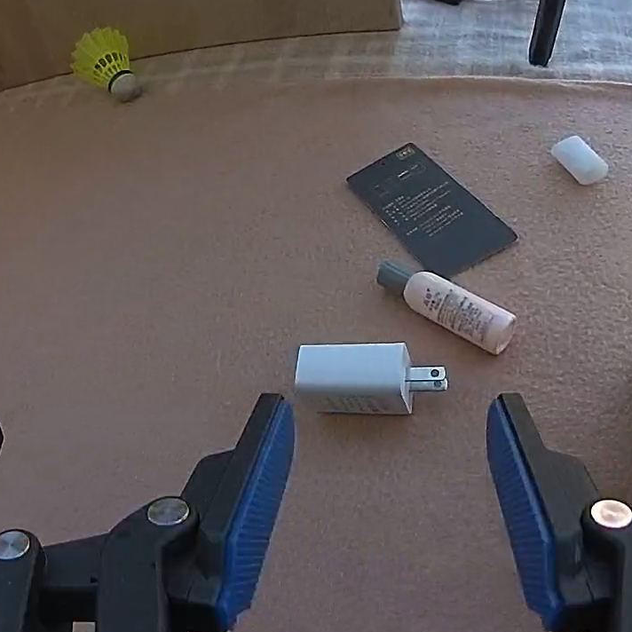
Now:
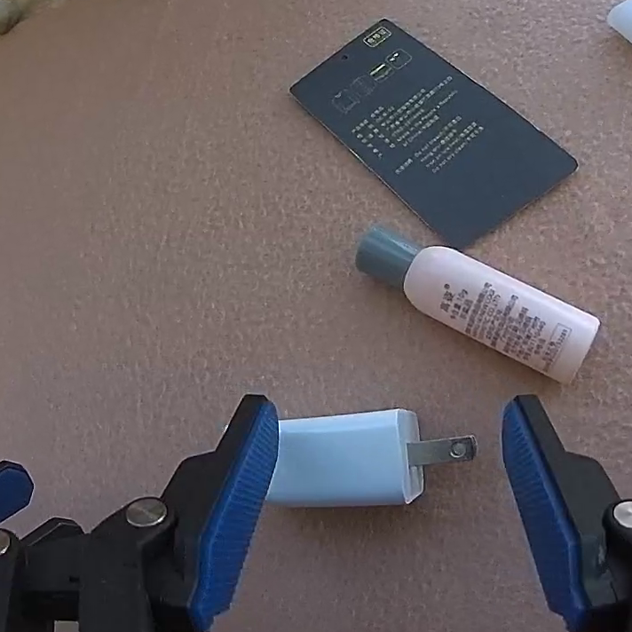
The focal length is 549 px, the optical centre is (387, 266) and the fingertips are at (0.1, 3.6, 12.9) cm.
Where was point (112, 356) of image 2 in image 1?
[201, 326]
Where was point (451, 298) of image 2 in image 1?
[430, 297]
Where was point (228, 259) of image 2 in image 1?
[291, 273]
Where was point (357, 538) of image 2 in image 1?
[355, 442]
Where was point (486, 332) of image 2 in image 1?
[448, 318]
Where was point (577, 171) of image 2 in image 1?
[517, 241]
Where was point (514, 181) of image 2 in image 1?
[478, 244]
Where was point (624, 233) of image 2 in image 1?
[542, 277]
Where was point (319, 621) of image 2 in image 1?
[320, 500]
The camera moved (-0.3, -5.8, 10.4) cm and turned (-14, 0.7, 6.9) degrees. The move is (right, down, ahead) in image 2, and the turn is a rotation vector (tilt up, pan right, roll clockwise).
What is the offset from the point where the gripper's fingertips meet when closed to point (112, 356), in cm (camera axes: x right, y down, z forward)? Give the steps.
Same point in image 1: (201, 326)
Lens distortion: noticeable, but triangulation still works here
Without the rotation = (201, 326) rotated by (14, -0.7, -6.9) degrees = (194, 214)
Disparity in y = 214 - 356 = -142 px
Pixels from centre = 214 - 266 = -52 px
Depth = (focal length × move down - pixels from centre × move ahead) / disparity = (549 × (-5.8) - (-52) × 10.4) / (-142) = (-3184.2 - (-540.8)) / (-142) = -2643.4 / (-142) = 18.6 cm
Right of the camera ≈ -10.4 cm
Down from the camera ≈ 3.4 cm
Offset = (right, down, depth) - fingertips = (-10.4, 3.4, 18.6) - (0.1, 3.6, 12.9) = (-10.5, -0.2, 5.7) cm
Between the fingers? no
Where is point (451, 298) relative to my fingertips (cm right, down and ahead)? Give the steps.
Same point in image 1: (430, 297)
Lens distortion: small
Without the rotation = (430, 297) rotated by (14, -0.7, -6.9) degrees = (419, 157)
Disparity in y = 157 - 298 = -141 px
Pixels from centre = 157 - 266 = -109 px
Depth = (focal length × move down - pixels from centre × move ahead) / disparity = (549 × (-5.8) - (-109) × 10.4) / (-141) = (-3184.2 - (-1133.6)) / (-141) = -2050.6 / (-141) = 14.5 cm
Right of the camera = (x - centre x) × depth / focal length = (451 - 387) × 14.5 / 549 = 1.7 cm
Down from the camera = (y - centre y) × depth / focal length = (298 - 266) × 14.5 / 549 = 0.8 cm
Offset = (right, down, depth) - fingertips = (1.7, 0.8, 14.5) - (0.1, 3.6, 12.9) = (1.6, -2.8, 1.6) cm
Between the fingers? no
